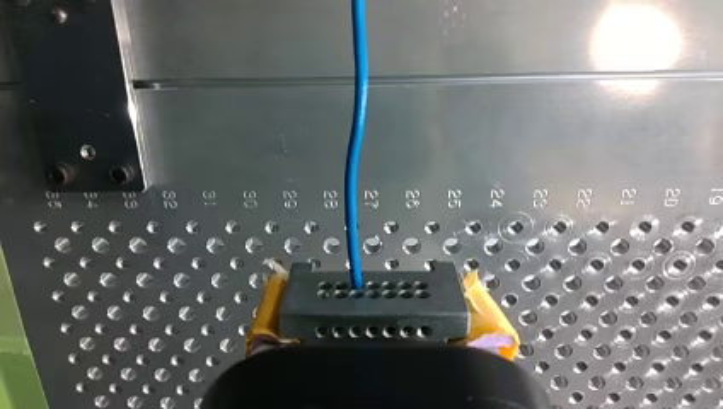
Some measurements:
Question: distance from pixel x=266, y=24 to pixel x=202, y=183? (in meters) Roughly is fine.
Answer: 0.08 m or so.

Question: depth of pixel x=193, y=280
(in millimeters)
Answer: 270 mm or so.

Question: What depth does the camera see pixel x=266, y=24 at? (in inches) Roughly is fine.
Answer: It's about 9 in away.

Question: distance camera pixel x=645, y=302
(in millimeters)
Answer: Close to 260 mm.

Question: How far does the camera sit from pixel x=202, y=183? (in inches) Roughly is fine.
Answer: 10 in or so.

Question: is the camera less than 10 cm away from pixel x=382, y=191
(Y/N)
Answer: N

